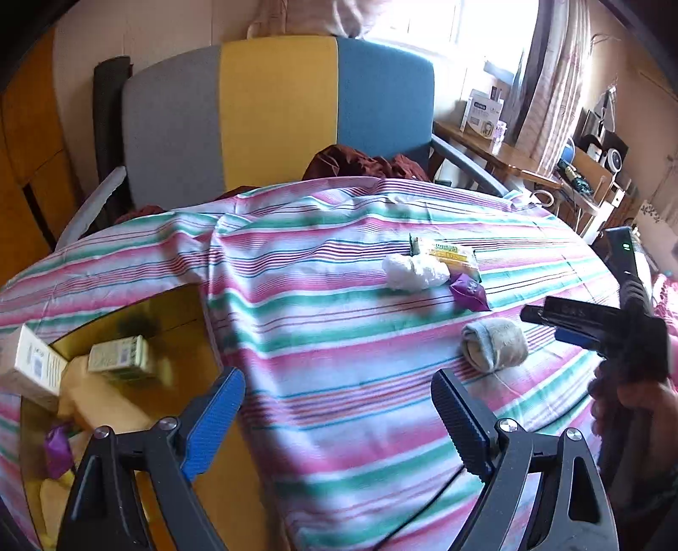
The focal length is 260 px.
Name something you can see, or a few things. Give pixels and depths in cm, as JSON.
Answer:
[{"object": "striped cloth", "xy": [339, 339], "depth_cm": 24.7}]

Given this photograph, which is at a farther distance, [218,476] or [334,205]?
[334,205]

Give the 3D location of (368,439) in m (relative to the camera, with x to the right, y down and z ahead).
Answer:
(0.026, 0.116, 0.186)

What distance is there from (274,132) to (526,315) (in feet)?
2.70

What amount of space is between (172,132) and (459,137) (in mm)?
1115

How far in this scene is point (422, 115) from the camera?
74.6 centimetres

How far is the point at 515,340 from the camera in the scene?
8.53 inches

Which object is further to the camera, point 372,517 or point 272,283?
point 272,283

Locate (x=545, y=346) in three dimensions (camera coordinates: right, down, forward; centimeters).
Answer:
(28.1, 6.8, 26.3)

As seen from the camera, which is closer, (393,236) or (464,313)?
(464,313)

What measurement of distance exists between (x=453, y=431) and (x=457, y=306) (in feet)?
0.78

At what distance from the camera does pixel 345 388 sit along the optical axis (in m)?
0.21

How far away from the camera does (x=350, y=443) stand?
182mm

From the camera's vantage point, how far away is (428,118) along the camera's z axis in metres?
0.76

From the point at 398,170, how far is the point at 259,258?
0.41 m

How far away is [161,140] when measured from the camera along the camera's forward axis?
596mm

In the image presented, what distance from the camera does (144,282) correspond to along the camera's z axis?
0.879 ft

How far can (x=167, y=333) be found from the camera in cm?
22.9
